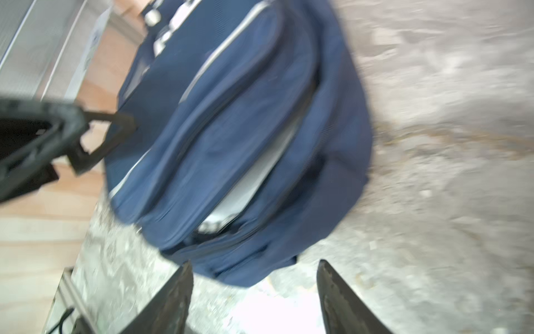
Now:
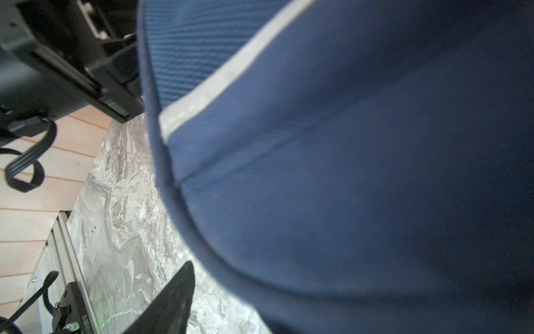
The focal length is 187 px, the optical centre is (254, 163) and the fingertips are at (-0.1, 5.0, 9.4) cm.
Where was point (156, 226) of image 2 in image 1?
[135, 252]
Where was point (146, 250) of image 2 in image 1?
[130, 270]
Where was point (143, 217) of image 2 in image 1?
[127, 249]
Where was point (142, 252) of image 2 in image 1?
[127, 272]
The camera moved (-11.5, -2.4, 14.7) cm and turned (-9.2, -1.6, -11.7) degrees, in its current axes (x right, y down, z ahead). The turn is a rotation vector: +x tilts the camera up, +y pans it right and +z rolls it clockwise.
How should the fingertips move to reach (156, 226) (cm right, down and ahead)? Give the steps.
Same point in image 1: (135, 252)
Lens distortion: small, but non-square pixels can throw off triangulation
Depth by eye ≈ 24.0 cm
Right of the camera ≈ -12.6 cm
Down from the camera ≈ 7.6 cm
Offset = (right, down, depth) − fingertips = (-12.6, 7.6, 24.0) − (-0.1, 5.0, 9.4) = (-12.5, 2.6, 14.6) cm
Between the fingers? no
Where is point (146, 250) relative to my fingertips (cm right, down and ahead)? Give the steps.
Same point in image 1: (130, 270)
Lens distortion: small, but non-square pixels can throw off triangulation
Depth by eye ≈ 24.0 cm
Right of the camera ≈ -13.9 cm
Down from the camera ≈ 10.5 cm
Offset = (right, down, depth) − fingertips = (-13.9, 10.5, 24.0) − (-0.1, 5.0, 9.4) = (-13.8, 5.5, 14.6) cm
Between the fingers? no
